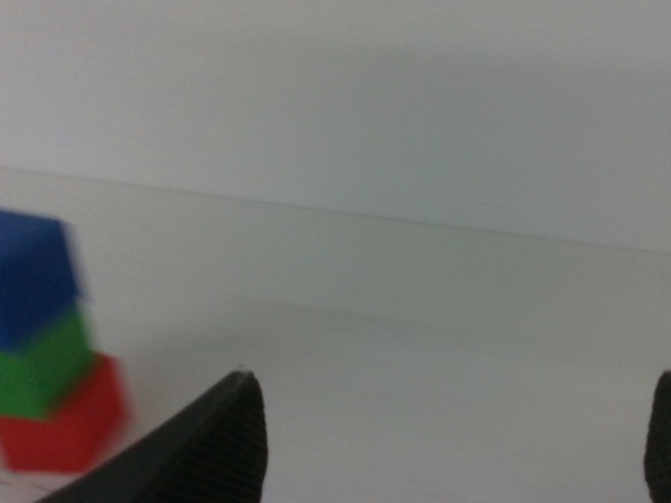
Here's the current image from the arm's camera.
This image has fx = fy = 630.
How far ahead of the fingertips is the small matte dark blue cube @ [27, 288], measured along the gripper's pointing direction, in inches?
Roughly 7.5 inches ahead of the tips.
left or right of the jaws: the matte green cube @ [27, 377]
Hmm, left.
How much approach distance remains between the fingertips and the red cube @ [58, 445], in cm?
About 19.6 centimeters along the axis.
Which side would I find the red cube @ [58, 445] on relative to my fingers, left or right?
It's left for the red cube @ [58, 445].
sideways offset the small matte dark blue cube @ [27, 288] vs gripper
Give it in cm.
That's 20.6 centimeters left.
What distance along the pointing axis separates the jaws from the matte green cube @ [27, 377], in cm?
Still 18.4 centimeters.
